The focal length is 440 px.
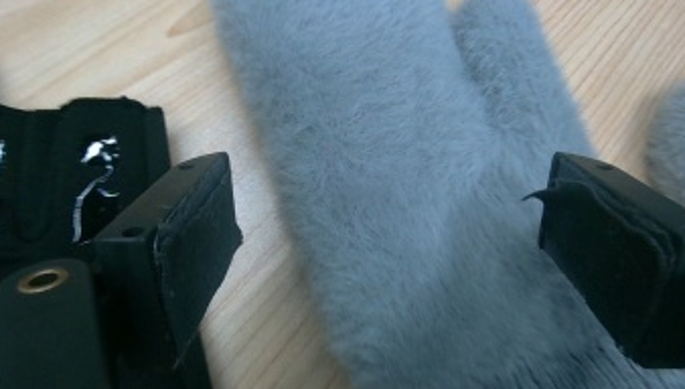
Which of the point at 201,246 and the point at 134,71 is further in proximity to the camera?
the point at 134,71

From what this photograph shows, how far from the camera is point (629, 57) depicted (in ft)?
0.574

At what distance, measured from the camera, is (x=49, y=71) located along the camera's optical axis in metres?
0.152

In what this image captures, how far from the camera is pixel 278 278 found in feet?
0.433

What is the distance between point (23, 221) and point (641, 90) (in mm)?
216

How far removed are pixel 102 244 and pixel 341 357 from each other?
7.3 centimetres

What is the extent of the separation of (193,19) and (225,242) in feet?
0.339

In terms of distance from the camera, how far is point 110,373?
0.055 m

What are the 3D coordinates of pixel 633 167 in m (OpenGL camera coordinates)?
(0.106, 0.010, -0.155)

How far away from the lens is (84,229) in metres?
0.120

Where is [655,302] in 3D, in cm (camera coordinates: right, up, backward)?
(5.1, -1.8, -6.9)

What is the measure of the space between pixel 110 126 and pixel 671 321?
0.139 m

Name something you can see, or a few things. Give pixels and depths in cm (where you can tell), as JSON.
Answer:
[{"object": "mitten", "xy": [386, 138]}, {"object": "black glove", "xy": [19, 173], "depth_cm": 12.5}]

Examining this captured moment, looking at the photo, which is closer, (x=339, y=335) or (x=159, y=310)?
(x=159, y=310)

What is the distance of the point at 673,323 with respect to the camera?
0.223 ft

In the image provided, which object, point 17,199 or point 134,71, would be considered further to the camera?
point 134,71

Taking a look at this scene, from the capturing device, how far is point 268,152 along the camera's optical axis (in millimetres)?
140

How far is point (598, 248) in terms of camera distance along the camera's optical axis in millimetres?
84
